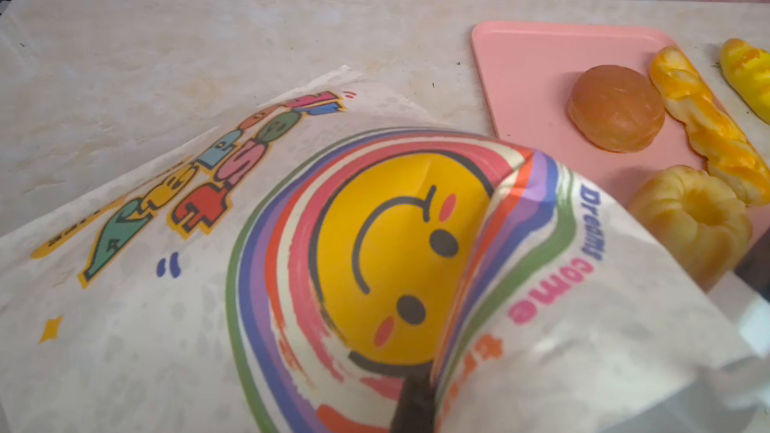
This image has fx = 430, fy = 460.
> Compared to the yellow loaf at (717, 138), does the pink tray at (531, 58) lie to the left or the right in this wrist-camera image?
left
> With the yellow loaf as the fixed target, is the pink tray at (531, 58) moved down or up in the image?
down
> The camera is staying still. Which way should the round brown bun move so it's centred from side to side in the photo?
left
